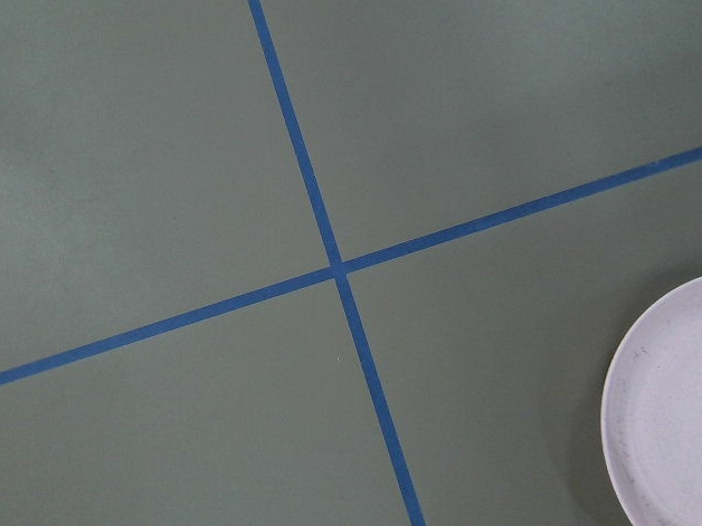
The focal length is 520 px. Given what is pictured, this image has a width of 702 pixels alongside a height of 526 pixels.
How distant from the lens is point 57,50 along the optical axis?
1.549 ft

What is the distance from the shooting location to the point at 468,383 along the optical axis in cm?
39.4

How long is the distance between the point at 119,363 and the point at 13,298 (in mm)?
109

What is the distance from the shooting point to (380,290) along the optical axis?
1.350ft

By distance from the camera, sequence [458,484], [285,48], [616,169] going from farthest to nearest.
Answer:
[285,48] > [616,169] > [458,484]

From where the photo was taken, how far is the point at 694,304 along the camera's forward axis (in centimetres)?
37.7

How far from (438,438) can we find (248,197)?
0.24m

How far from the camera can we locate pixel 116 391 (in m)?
0.41

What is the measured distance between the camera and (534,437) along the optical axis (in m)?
0.38

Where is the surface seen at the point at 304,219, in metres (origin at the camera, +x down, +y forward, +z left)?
(-0.036, 0.426, 0.038)

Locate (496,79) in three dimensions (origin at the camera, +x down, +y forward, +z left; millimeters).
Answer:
(-153, 435, -122)

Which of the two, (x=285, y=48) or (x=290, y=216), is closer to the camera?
(x=290, y=216)

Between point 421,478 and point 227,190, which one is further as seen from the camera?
point 227,190

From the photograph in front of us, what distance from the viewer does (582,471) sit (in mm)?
377

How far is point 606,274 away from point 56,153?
468 mm

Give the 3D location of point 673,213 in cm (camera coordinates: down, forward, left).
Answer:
(-3.9, 40.5, -25.2)

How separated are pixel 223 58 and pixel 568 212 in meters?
0.32

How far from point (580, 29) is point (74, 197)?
0.45 meters

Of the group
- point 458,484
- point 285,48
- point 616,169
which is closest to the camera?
point 458,484

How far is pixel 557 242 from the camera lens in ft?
1.34

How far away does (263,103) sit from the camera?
447 mm

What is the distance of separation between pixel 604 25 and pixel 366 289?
0.30 meters

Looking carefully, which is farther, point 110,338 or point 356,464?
point 110,338
